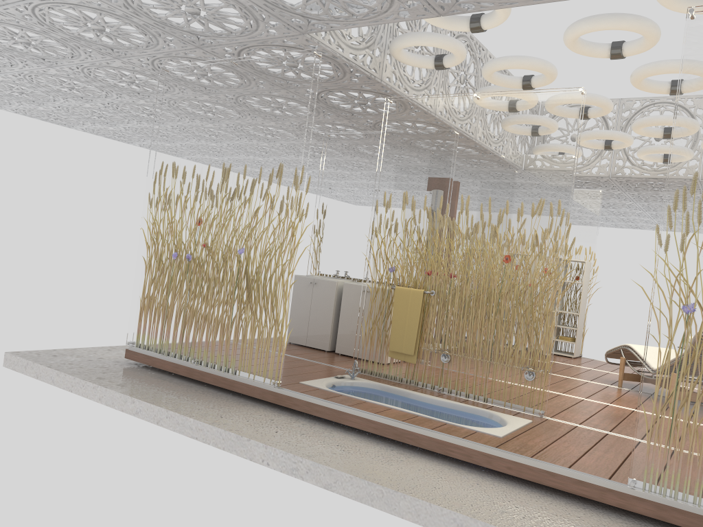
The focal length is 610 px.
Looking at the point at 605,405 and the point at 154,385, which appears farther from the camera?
the point at 605,405

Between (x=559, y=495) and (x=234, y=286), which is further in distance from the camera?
(x=234, y=286)

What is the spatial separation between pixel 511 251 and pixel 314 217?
3.25m

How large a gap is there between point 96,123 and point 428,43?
686cm

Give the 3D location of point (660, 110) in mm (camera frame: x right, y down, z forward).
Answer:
(4601, -2288, 9077)

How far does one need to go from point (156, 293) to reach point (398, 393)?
2.32 meters

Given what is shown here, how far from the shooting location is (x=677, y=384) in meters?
3.18

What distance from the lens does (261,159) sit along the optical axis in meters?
4.87

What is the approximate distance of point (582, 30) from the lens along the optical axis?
467cm

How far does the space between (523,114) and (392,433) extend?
9.13 ft

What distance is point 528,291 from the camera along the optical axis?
4.89 metres

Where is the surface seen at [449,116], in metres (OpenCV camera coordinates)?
(0.86, -1.30, 5.37)

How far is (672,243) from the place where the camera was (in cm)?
323

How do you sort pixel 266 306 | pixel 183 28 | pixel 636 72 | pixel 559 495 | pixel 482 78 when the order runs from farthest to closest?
pixel 482 78 > pixel 636 72 > pixel 183 28 > pixel 266 306 > pixel 559 495

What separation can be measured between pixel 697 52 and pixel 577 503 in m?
2.54

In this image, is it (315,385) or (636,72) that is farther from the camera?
(636,72)

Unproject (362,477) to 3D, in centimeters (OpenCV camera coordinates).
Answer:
(6, 120, 341)

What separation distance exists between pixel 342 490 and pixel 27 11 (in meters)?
4.66

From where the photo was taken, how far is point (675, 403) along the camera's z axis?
125 inches

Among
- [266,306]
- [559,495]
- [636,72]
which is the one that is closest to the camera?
[559,495]

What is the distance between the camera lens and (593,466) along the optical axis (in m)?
3.62

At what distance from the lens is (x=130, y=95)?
7754mm

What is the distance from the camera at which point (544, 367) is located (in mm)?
4777
